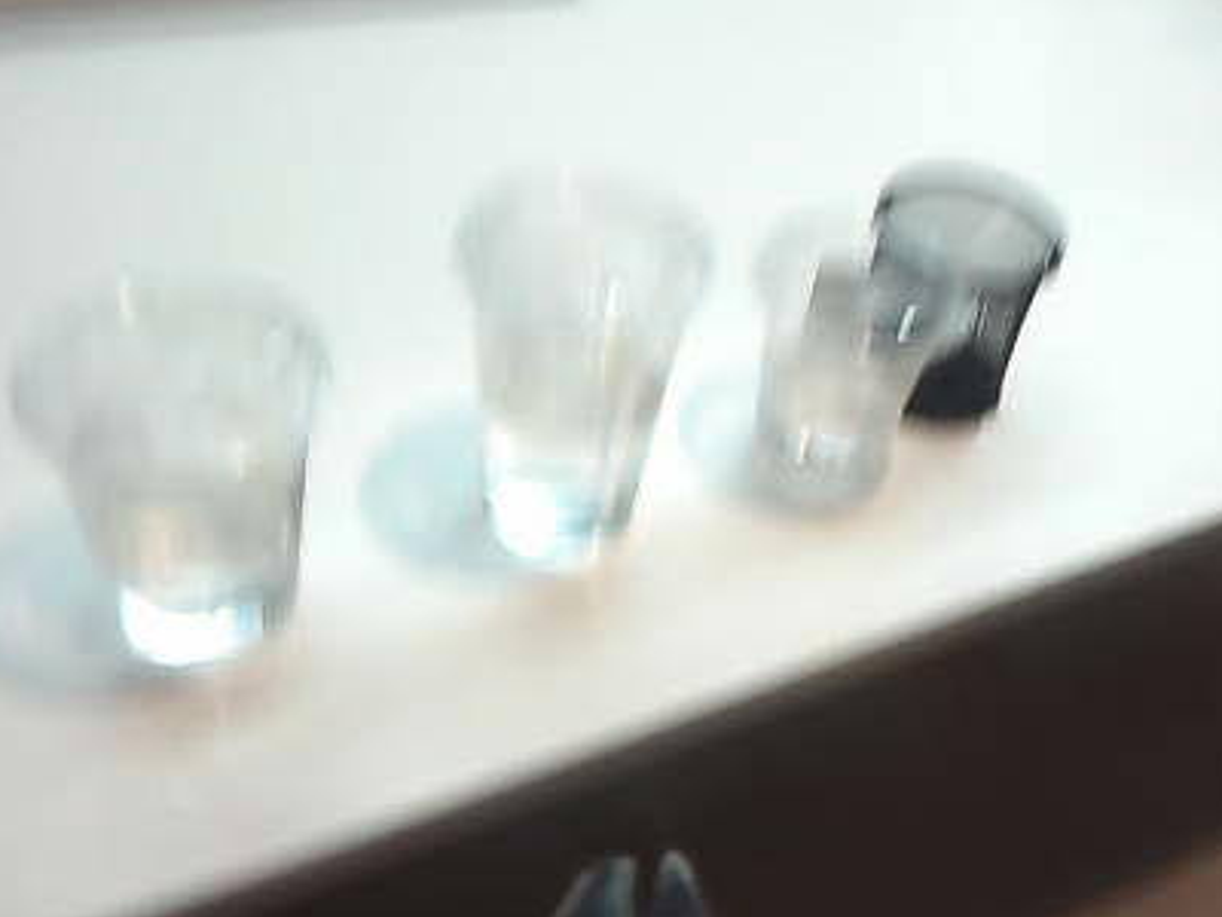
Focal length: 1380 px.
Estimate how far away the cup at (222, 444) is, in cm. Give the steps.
Actual size: about 8.3 cm
Opposite edges: (77, 516), (316, 398)
Apparent size = sqrt((316 - 77)^2 + (516 - 398)^2) = 267 px
Distance = focal length * actual size / apparent size = 1380 * 8.3 / 267 = 42.9 cm
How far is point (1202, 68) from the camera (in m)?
1.043
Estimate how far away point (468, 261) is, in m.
0.492
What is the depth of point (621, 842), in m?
1.267
